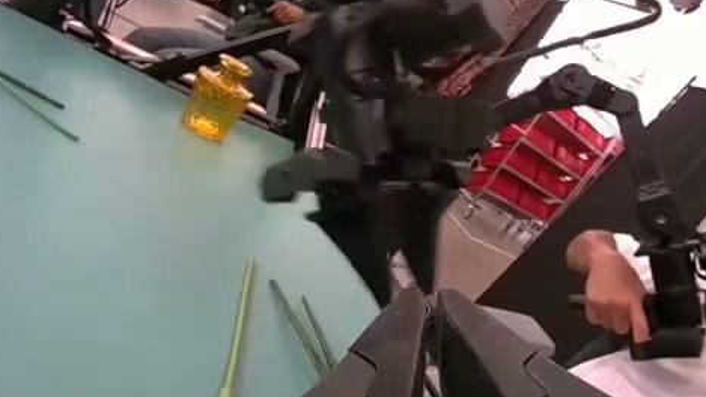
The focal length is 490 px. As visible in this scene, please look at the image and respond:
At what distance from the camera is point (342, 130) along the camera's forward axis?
0.328 metres

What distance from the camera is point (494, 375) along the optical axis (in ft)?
0.210

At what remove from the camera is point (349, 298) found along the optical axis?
1.678 feet

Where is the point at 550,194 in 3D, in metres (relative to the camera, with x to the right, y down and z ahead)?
(1.407, -0.026, 3.384)

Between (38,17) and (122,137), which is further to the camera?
(38,17)

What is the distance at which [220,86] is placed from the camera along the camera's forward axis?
63.9 centimetres

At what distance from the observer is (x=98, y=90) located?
0.601m

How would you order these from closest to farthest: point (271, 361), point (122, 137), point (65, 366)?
point (65, 366) → point (271, 361) → point (122, 137)

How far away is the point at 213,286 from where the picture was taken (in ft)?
1.327

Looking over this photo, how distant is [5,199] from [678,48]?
3370 mm

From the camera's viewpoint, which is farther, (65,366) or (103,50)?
(103,50)

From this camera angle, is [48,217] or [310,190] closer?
[310,190]

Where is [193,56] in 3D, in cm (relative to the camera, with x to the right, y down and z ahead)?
(-22.2, -19.8, 71.5)

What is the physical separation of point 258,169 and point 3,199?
337 mm

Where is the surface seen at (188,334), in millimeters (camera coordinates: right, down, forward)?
(-114, 95, 343)

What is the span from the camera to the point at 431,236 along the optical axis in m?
0.344

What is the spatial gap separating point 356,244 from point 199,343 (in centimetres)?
13.2

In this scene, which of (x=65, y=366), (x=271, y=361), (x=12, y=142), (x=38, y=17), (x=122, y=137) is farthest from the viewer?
(x=38, y=17)

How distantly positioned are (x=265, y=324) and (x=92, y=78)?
0.411 meters

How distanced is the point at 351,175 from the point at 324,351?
0.583 ft

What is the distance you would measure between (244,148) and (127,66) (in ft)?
0.650

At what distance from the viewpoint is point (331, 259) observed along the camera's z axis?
0.567m

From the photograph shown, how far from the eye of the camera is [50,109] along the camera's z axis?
1.647ft
